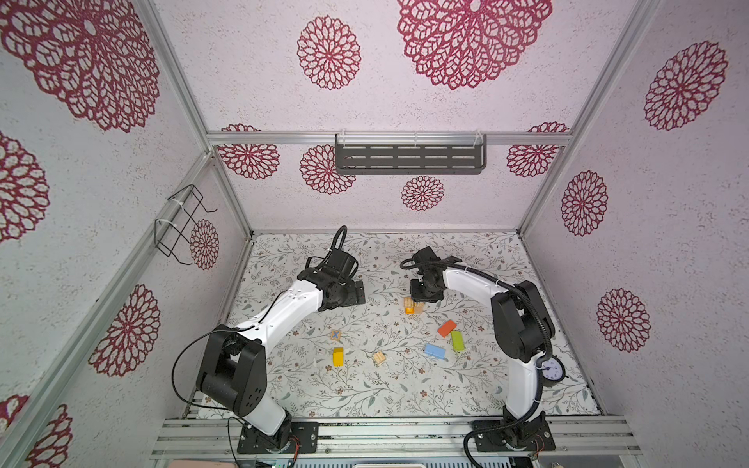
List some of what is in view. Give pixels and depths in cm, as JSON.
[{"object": "blue wood block", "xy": [430, 350], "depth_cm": 90.2}, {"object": "yellow wood block", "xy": [338, 353], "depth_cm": 88.4}]
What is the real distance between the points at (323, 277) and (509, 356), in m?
0.407
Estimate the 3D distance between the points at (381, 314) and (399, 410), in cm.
29.7
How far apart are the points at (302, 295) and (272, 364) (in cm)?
43.6
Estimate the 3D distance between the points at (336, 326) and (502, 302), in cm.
57.7
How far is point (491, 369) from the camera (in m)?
0.873
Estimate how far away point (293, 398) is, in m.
0.823
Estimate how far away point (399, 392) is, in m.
0.831
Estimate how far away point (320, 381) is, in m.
0.850
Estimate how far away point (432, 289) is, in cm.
82.8
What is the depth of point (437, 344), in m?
0.923
